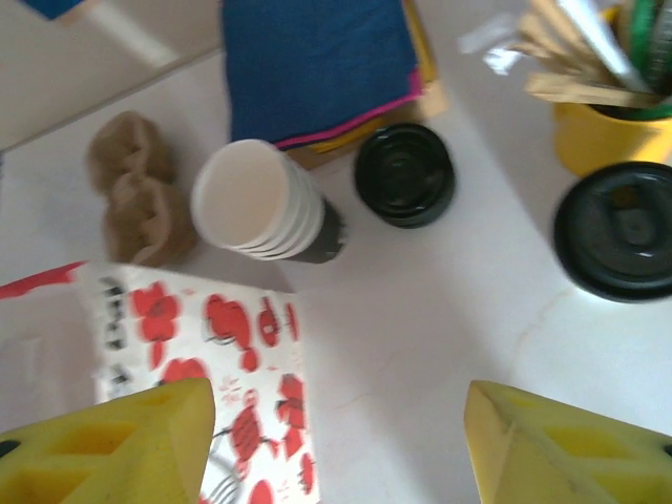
Would moving the loose black lids rightward in the camera view bring it horizontally closer to the yellow cup?
a) yes b) no
a) yes
Of the gripper's left or right sides in the wrist camera view, which one lacks the yellow cup?
a) left b) right
a) left
Which way do you tap the coffee lid, left or right in this view, to close the gap between it and the loose black lids?
a) right b) left
b) left
Is it false that the coffee lid is closer to the camera than the loose black lids?
a) yes b) no
b) no
Hit the coffee lid sideways toward the nearest side edge of the frame. Which way is that, right or left?
a) left b) right
b) right
